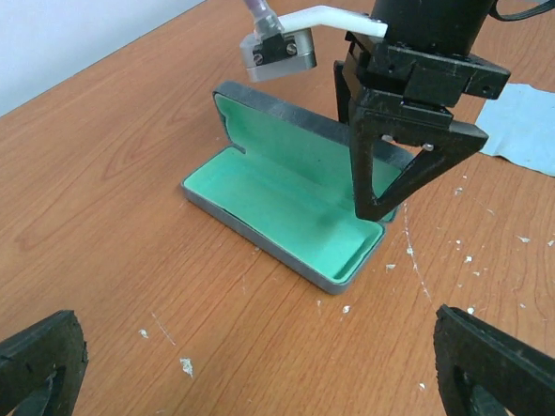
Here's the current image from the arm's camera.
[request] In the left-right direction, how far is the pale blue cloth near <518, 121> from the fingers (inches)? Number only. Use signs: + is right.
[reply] 10
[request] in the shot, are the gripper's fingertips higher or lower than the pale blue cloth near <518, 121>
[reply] lower
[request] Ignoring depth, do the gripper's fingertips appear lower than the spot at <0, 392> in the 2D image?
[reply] no
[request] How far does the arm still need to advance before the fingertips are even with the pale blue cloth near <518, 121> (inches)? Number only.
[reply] 11
